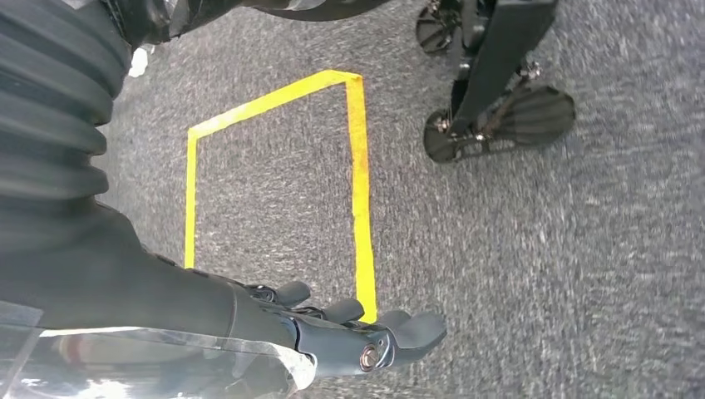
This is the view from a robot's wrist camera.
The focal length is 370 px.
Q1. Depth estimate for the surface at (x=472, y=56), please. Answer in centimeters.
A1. 44.2 cm.

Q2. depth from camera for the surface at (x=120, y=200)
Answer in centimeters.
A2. 184.5 cm.

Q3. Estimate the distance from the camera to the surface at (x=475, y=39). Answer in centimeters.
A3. 40.4 cm.

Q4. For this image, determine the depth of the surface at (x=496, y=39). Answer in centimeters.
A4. 39.6 cm.

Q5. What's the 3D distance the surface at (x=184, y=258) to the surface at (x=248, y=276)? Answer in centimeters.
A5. 39.4 cm.

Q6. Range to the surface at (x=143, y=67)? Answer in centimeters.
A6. 186.7 cm.

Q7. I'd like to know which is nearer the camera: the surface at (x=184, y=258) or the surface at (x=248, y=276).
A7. The surface at (x=248, y=276).

